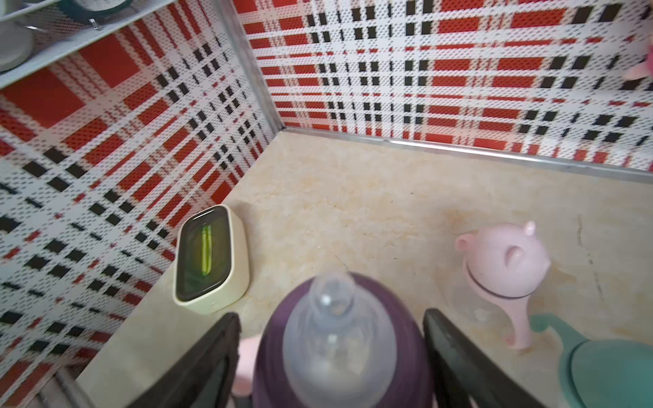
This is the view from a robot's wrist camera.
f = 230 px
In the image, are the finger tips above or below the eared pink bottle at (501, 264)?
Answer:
below
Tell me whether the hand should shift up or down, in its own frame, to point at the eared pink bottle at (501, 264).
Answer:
down
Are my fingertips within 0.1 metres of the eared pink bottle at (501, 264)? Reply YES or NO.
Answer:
NO
